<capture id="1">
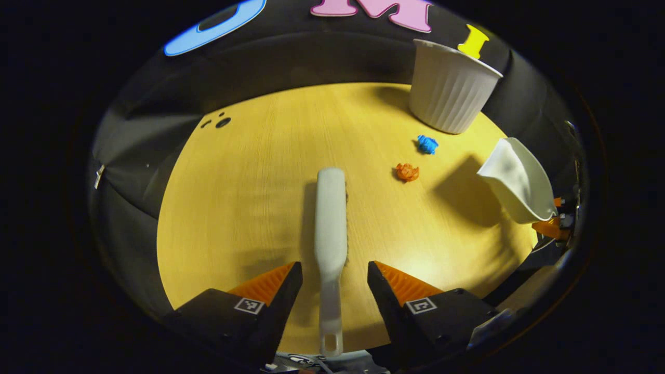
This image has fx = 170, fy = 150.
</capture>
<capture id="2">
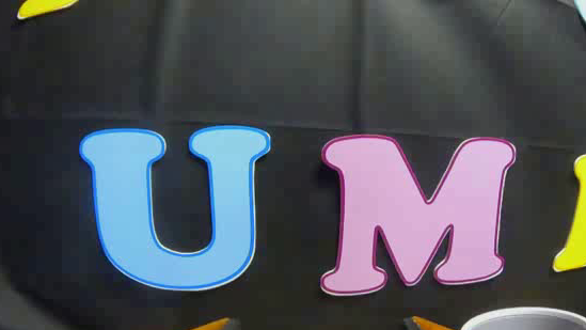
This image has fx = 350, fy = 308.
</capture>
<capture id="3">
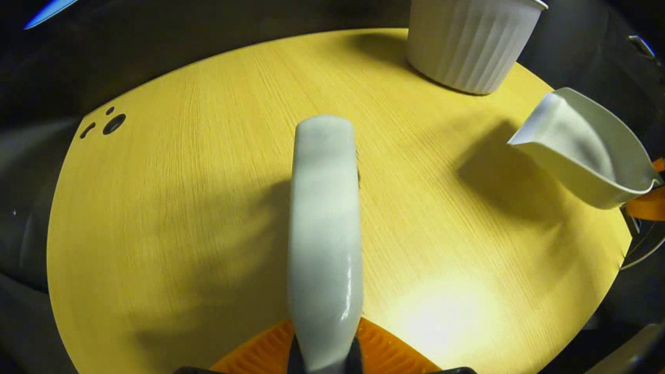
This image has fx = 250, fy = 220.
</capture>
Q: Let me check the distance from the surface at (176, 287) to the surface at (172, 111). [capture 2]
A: Approx. 0.313 m
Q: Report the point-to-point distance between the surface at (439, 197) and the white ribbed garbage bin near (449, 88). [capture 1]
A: Approx. 0.258 m
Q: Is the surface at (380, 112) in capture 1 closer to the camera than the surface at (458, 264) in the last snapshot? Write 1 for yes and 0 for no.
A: 0
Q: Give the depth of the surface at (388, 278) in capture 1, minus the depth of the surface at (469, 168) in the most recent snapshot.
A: -0.126 m
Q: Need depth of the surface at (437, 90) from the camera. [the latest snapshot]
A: Approx. 0.295 m
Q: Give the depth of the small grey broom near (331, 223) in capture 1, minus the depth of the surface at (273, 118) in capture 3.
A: -0.087 m
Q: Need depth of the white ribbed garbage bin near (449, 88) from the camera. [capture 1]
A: Approx. 0.209 m
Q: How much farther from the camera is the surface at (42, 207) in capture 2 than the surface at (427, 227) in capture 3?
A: 0.298 m
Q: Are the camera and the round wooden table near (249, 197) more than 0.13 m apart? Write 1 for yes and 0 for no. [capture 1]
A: 1
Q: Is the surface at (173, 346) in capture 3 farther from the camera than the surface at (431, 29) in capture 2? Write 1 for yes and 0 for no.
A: 0
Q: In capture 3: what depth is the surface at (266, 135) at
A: Approx. 0.236 m
